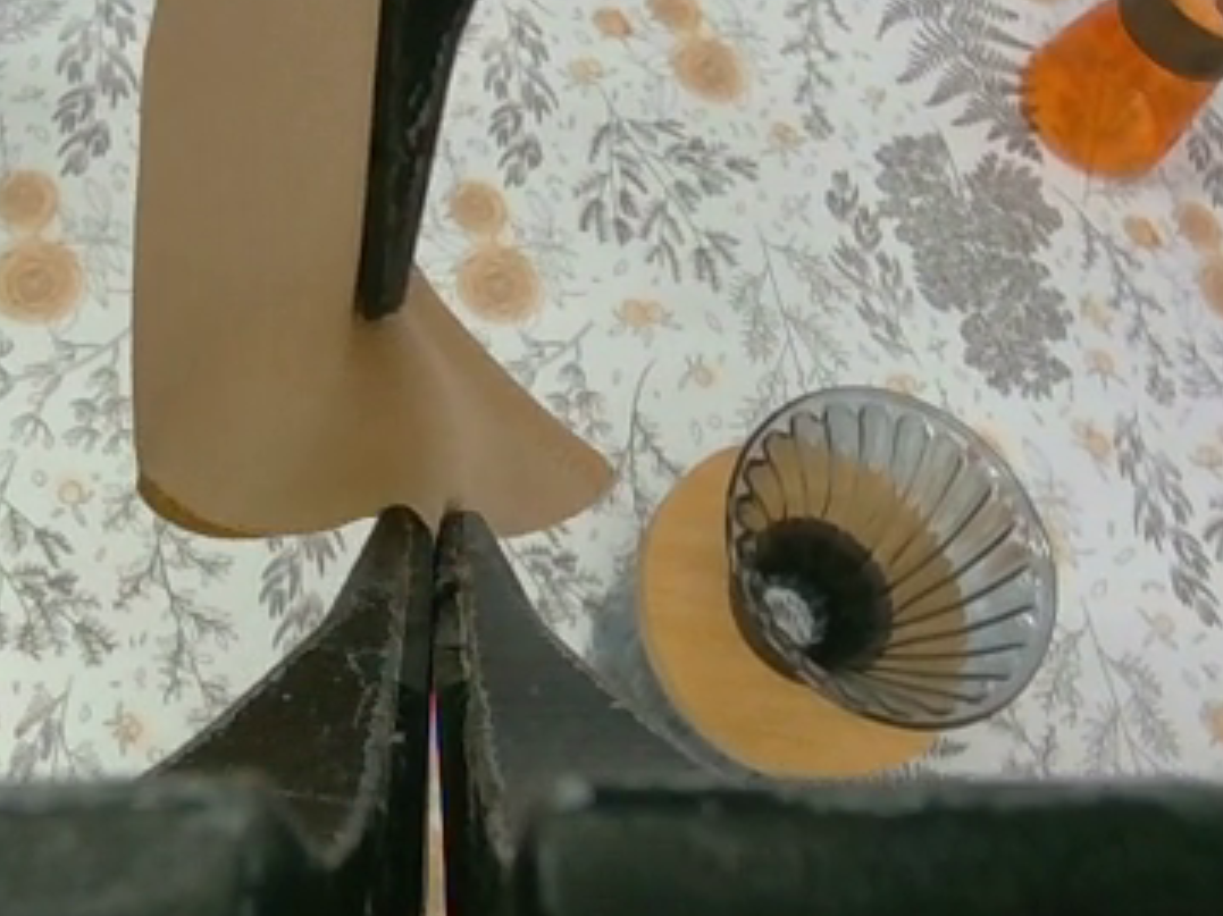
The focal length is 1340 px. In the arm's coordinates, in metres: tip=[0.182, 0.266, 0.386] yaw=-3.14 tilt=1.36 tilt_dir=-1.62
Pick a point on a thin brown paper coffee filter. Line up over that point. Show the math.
Thin brown paper coffee filter: at (294, 417)
Spot straight below the gripper: (201, 902)
Offset right in the image ≈ -0.017 m (measured parallel to the ground, though from here the point appears right of the landing spot)
Offset up in the image ≈ 0.009 m
Image right, in the arm's axes = (cos(yaw), sin(yaw)) = (cos(-3.14), sin(-3.14)) = (-1.000, -0.002)
Image up, in the arm's axes = (-sin(yaw), cos(yaw)) = (0.002, -1.000)
Move = offset right × image right + offset up × image up = -0.017 × (-1.000, -0.002) + 0.009 × (0.002, -1.000) = (0.017, -0.009) m
Target = tip + move = (0.182, 0.266) + (0.017, -0.009) = (0.199, 0.257) m
Length of the move = √(0.017² + (-0.009)²) = 0.019 m
Lined up to begin with (within 0.02 m)? 0.019 < 0.02, so yes
